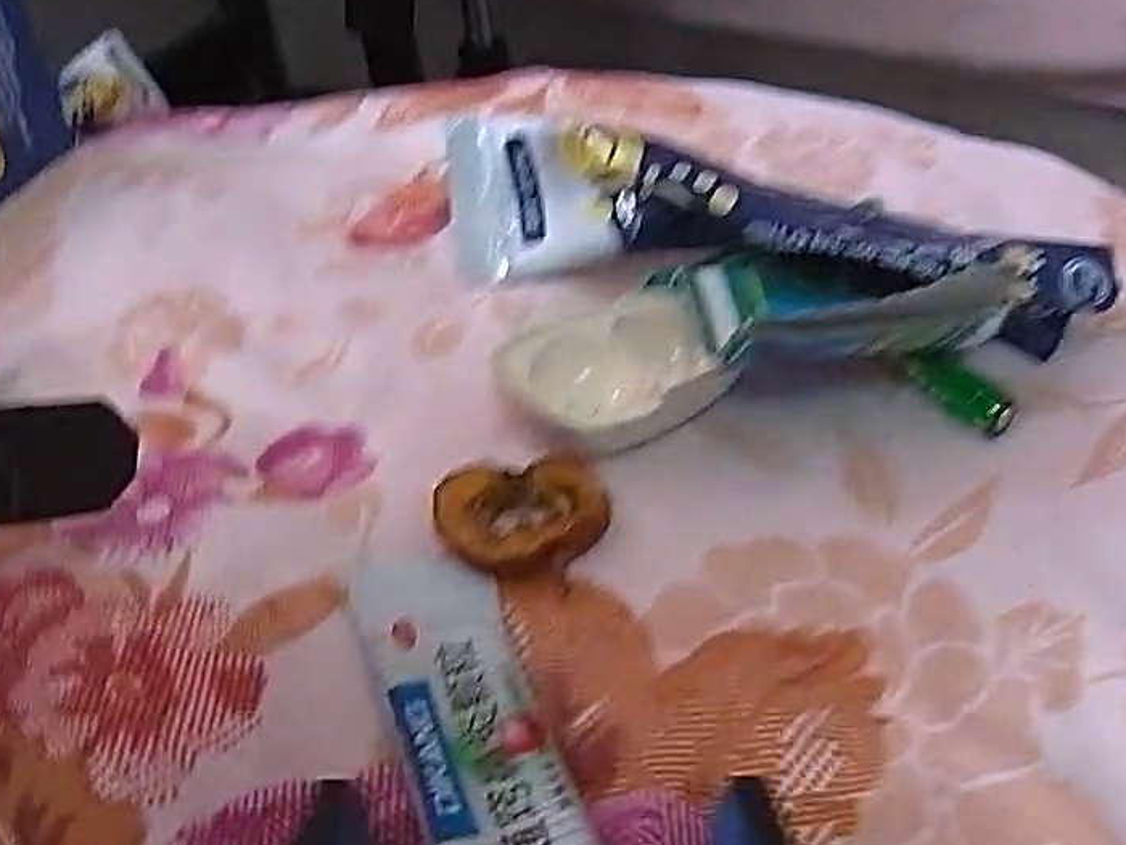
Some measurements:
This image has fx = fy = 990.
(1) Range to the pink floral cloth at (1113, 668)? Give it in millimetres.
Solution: 146 mm.
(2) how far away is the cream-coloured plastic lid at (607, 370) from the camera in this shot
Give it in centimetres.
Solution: 18.2 cm.
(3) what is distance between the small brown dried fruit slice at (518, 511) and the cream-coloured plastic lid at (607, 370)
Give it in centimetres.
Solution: 3.7 cm.
